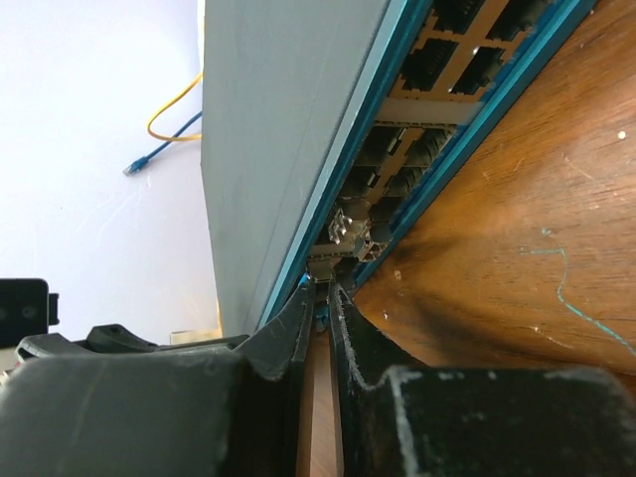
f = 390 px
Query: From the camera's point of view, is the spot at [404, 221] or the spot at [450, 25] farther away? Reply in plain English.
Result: The spot at [404, 221] sits farther back.
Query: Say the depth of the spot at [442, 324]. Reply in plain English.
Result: It's roughly 129 millimetres from the lens.
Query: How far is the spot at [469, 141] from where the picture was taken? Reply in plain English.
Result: About 105 millimetres from the camera.
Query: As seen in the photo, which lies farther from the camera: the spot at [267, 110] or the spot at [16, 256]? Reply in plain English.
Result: The spot at [16, 256].
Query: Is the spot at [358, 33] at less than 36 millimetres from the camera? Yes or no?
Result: No.
